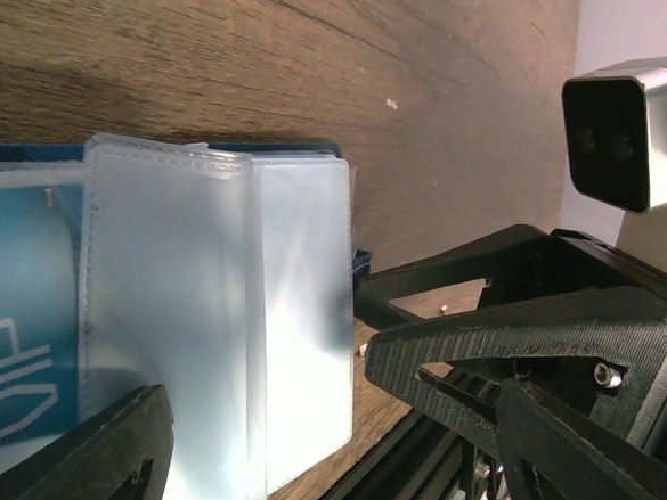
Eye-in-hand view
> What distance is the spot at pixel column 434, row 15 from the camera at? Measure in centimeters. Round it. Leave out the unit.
21
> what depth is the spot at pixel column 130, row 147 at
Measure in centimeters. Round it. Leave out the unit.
9
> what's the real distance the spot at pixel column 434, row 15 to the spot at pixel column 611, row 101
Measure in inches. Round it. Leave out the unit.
4
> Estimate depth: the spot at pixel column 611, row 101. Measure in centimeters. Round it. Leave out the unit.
13
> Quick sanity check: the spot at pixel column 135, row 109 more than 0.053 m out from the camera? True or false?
True.
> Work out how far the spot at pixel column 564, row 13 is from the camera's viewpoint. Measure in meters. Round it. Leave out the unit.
0.47
